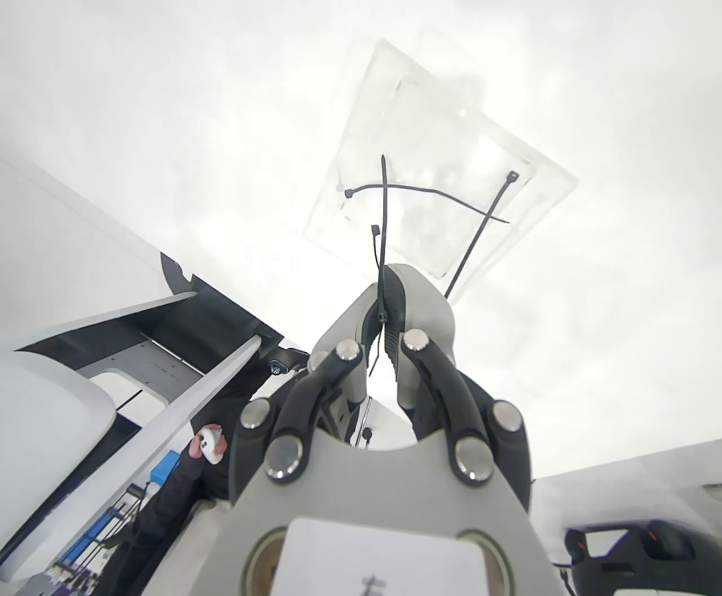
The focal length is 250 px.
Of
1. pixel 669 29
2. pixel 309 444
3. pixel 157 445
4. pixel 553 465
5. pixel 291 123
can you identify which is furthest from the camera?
pixel 157 445

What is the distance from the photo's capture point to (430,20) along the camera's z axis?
11.4 cm

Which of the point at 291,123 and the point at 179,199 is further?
the point at 179,199

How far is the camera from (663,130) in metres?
0.112

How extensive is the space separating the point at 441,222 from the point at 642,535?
211.6 centimetres

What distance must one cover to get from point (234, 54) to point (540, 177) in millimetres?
183

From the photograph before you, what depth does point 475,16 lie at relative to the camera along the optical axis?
110 mm

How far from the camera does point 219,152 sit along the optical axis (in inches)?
6.89

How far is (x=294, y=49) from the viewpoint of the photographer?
134 mm

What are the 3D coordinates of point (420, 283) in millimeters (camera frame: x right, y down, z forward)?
(16, 2, 111)

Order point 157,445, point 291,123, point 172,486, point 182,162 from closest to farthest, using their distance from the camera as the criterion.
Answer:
point 291,123 → point 182,162 → point 157,445 → point 172,486

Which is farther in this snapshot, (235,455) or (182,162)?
(182,162)

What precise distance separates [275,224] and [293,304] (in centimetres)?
7.6

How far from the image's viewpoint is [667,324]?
0.509 ft

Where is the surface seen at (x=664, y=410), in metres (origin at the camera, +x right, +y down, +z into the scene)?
(0.208, 0.097, 0.186)

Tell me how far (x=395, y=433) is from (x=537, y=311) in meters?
1.530

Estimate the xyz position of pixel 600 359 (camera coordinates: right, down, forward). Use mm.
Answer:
(155, 57, 179)

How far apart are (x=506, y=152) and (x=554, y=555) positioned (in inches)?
105.12

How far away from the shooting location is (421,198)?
0.508 feet

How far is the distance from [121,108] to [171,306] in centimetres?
54.8

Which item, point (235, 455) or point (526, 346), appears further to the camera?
point (526, 346)

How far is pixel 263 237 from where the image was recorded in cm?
20.3

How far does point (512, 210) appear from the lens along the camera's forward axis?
0.145m
